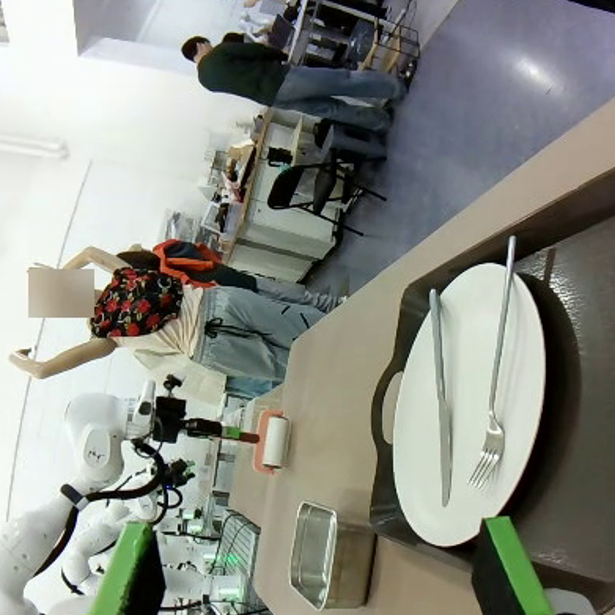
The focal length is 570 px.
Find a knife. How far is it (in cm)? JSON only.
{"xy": [434, 301], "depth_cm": 57.7}
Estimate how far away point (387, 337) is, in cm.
77.7
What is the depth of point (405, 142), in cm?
314.8
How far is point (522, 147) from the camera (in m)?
1.88
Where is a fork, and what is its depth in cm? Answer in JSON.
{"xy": [491, 453], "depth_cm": 45.2}
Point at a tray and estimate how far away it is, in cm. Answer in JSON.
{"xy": [592, 246], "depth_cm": 38.9}
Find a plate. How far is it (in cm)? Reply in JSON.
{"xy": [471, 301], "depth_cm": 52.4}
